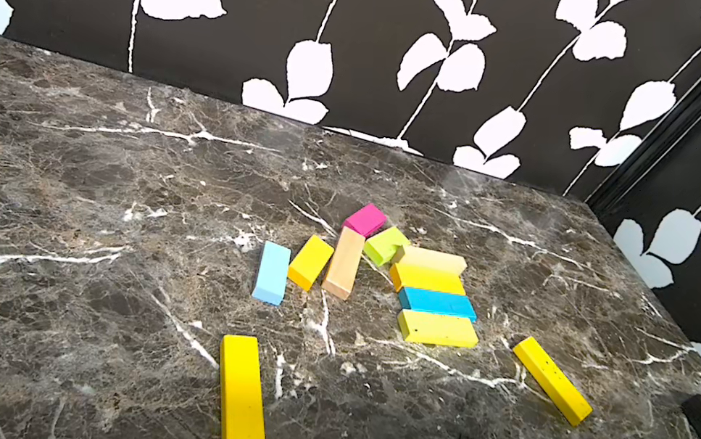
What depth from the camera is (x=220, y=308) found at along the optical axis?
1.442 ft

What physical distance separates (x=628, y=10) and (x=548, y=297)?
1.433ft

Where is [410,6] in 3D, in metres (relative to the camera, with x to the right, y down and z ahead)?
(0.082, -0.283, 0.684)

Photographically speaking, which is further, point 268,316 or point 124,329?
point 268,316

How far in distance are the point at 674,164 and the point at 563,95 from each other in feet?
0.859

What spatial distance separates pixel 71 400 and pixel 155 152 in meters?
0.276

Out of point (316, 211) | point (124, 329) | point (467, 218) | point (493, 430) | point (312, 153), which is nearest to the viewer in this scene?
point (124, 329)

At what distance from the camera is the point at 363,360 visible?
47.6 centimetres

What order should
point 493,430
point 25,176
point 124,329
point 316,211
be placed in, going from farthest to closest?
1. point 316,211
2. point 493,430
3. point 25,176
4. point 124,329

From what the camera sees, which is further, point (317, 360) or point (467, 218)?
point (467, 218)

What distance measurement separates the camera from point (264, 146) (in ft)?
2.088

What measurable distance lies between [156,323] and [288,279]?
14.2 centimetres

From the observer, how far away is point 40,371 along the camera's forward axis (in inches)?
13.14

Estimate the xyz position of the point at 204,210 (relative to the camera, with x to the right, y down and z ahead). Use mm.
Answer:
(-157, -10, 509)

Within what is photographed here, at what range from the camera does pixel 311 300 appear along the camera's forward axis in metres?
0.497

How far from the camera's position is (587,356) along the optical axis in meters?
0.651

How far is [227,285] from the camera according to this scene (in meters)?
0.459

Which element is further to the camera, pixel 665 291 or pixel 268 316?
pixel 665 291

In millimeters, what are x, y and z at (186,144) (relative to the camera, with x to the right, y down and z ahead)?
(-198, -85, 566)

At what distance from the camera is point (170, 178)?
0.516m

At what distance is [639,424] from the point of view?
60.6 cm

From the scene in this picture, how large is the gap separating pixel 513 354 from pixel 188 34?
0.556m

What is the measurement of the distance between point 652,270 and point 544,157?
270 mm
